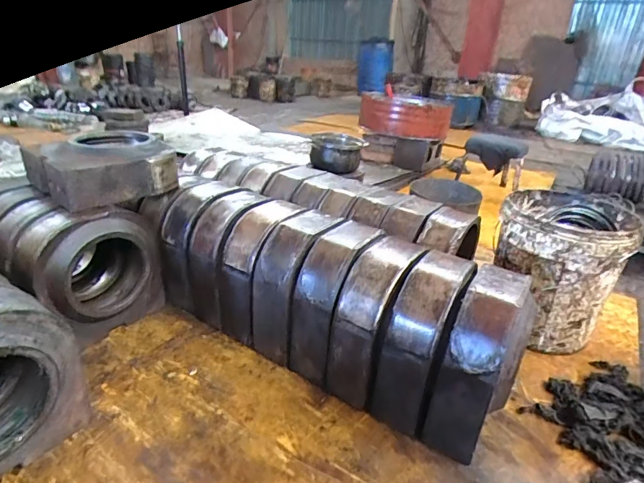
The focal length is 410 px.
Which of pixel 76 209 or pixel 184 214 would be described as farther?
pixel 184 214

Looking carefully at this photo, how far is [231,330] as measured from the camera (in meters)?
1.006

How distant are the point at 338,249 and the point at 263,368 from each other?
0.330 meters

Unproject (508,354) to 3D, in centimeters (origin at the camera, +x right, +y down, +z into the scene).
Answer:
(30.2, 18.3, 67.2)

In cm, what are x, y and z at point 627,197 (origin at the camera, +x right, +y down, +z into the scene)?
(167.3, -24.3, 226.9)

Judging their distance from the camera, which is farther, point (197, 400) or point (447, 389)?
point (197, 400)

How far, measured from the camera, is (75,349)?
697 millimetres

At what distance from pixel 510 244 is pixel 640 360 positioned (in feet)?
1.535

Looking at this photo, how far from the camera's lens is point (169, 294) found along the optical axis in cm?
111.4

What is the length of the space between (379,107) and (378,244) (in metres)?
1.879

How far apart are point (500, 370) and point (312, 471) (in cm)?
36.1

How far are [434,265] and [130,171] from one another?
27.58 inches

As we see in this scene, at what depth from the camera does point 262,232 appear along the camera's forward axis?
2.982ft

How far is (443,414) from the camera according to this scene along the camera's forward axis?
29.06 inches

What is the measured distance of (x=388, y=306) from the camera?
2.506ft

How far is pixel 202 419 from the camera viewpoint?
2.617 feet

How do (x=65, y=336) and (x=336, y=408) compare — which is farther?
(x=336, y=408)

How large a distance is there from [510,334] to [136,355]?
77.5 centimetres

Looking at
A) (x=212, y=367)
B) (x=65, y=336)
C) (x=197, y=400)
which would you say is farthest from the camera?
(x=212, y=367)

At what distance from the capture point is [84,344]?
974 millimetres

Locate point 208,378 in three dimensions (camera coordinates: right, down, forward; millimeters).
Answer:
(-245, 295, 891)

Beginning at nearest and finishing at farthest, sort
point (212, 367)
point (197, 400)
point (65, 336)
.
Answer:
point (65, 336)
point (197, 400)
point (212, 367)

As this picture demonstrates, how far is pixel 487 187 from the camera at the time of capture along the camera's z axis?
2.342 metres
